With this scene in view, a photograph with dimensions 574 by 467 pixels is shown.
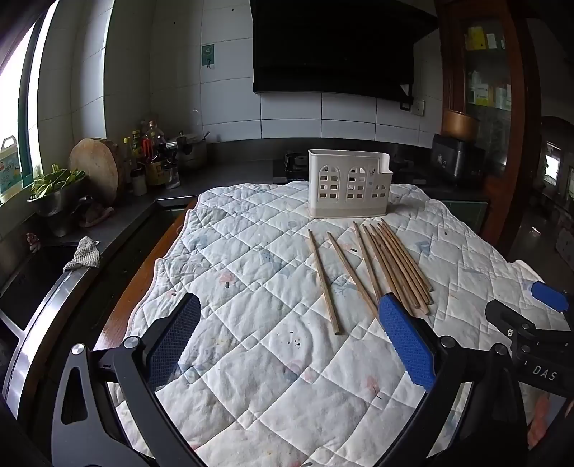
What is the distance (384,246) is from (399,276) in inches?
3.04

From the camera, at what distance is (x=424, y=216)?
0.497 meters

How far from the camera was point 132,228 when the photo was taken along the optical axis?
55.3 centimetres

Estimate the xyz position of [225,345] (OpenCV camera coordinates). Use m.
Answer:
(-0.072, 0.126, 0.219)

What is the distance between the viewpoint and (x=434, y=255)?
35.7 cm

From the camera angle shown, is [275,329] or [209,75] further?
[209,75]

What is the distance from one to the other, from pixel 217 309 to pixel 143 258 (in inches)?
19.96

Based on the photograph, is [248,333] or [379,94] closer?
[248,333]

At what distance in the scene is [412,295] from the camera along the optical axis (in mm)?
269

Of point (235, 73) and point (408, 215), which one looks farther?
point (235, 73)

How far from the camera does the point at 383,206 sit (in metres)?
0.489

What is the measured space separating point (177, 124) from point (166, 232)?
0.893m

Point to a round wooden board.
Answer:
(95, 168)

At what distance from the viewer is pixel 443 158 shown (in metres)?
0.870

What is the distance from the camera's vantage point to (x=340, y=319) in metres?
0.250

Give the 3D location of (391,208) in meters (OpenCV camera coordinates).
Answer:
(0.268, -0.065, 0.537)

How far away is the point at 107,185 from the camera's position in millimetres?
588

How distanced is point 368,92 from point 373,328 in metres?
1.157

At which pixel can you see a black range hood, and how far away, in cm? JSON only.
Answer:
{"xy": [337, 47], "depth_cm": 79.7}
